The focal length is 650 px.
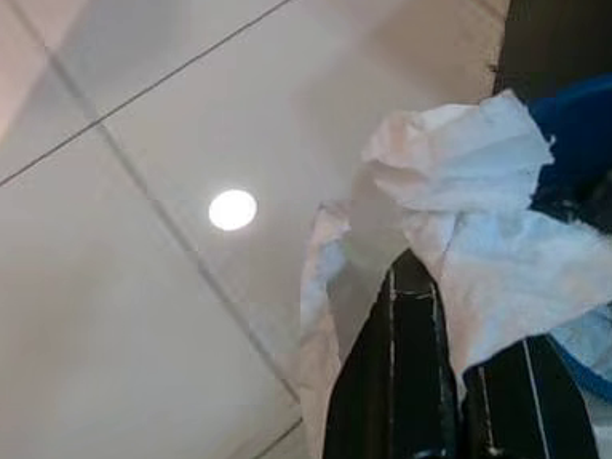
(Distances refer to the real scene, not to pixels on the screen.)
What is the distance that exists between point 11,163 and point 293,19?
453 millimetres

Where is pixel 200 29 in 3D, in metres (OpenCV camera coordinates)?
(-0.160, -0.307, 1.002)

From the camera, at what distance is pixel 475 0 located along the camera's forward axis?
0.96 meters

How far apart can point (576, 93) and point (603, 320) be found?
0.697 ft

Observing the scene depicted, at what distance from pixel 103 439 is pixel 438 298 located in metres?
0.80

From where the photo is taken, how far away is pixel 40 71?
100.6 cm

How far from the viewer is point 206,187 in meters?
0.90

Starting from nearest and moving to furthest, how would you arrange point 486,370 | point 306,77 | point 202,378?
point 486,370 → point 202,378 → point 306,77

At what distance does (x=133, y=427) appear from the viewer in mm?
806

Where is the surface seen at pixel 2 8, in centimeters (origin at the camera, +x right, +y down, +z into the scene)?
(-48.3, -35.3, 106.3)

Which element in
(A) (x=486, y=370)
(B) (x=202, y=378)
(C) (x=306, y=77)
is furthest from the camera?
(C) (x=306, y=77)

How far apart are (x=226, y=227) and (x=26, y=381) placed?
0.982ft

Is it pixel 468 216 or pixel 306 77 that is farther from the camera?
pixel 306 77

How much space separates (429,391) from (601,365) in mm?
583

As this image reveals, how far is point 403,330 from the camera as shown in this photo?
0.252 feet

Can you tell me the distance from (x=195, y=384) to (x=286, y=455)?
13.7 cm

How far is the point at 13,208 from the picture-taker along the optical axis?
925 mm

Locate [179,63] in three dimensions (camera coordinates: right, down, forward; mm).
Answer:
(-187, -249, 983)

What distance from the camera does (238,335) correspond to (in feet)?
2.71

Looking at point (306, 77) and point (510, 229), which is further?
point (306, 77)

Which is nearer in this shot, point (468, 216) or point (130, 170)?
point (468, 216)

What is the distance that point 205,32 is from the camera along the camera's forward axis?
998 mm

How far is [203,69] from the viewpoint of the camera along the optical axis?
973mm
